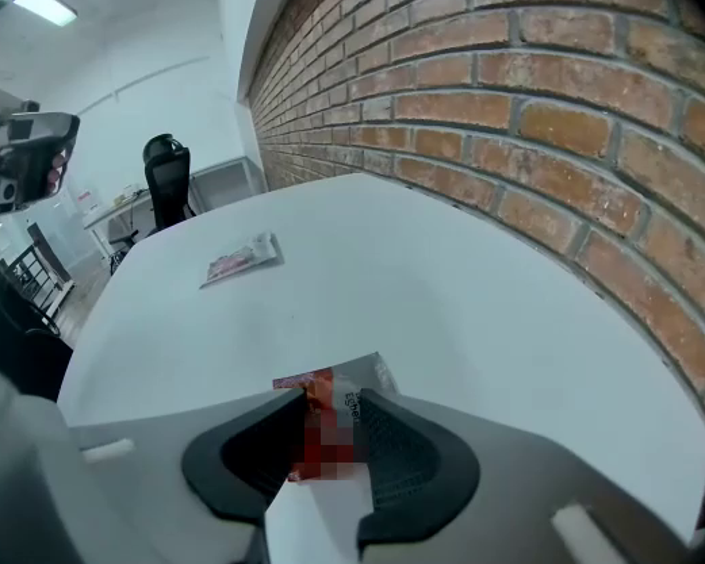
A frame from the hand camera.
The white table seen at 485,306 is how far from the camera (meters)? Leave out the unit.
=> 0.148
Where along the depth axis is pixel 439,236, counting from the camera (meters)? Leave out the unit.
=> 0.237
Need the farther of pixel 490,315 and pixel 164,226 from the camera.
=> pixel 164,226
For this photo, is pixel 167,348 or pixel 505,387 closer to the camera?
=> pixel 505,387
